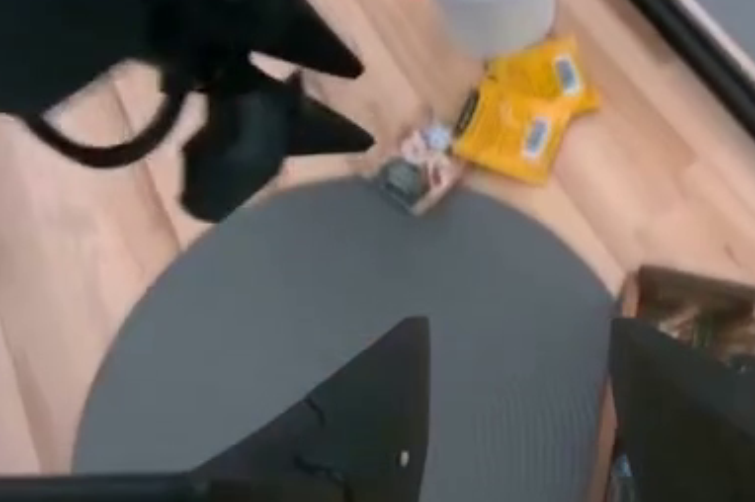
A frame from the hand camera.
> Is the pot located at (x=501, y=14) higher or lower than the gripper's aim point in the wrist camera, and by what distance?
The pot is 4.2 centimeters up.
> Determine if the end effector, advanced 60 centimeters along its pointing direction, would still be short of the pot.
No.
